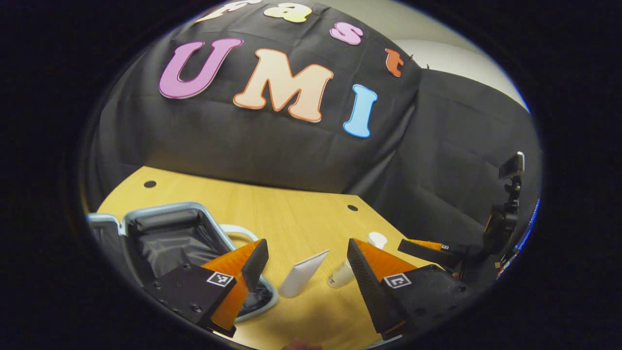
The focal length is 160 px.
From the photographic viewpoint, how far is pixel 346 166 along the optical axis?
0.739 meters

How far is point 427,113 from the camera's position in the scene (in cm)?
62.5

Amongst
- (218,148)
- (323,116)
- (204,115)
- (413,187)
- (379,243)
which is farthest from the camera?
(413,187)

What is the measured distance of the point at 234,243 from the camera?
29.6 centimetres

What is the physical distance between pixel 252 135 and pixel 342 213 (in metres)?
0.487

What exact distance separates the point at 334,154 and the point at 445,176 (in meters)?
0.646

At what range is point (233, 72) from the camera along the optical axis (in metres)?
0.359

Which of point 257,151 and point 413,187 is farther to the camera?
point 413,187

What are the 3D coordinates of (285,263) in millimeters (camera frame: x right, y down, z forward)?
(-56, 209, 289)

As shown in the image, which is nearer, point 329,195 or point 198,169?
point 198,169

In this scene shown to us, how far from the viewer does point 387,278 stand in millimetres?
62

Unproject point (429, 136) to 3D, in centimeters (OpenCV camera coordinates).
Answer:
(63.0, -25.4, 62.9)

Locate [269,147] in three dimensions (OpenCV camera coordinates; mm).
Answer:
(-159, -135, 561)

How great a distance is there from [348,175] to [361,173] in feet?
0.311

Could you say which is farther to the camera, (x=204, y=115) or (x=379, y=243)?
(x=204, y=115)

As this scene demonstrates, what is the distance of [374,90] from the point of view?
2.013 ft

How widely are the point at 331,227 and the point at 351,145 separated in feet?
1.395

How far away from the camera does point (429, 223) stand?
2.043ft

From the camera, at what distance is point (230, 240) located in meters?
0.237

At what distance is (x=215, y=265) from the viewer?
7.6cm

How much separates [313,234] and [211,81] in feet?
2.163

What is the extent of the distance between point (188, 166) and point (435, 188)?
1.166 m

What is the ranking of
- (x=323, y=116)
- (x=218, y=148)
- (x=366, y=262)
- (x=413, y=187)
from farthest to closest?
(x=413, y=187) → (x=323, y=116) → (x=218, y=148) → (x=366, y=262)
